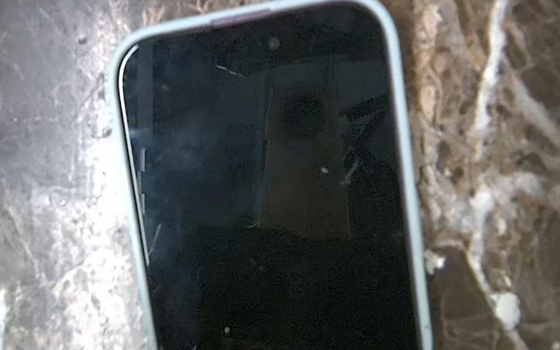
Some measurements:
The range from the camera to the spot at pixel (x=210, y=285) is 127 millimeters.
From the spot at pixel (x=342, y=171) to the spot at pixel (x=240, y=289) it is 42 millimeters.
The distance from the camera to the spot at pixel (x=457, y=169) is 123 millimeters.
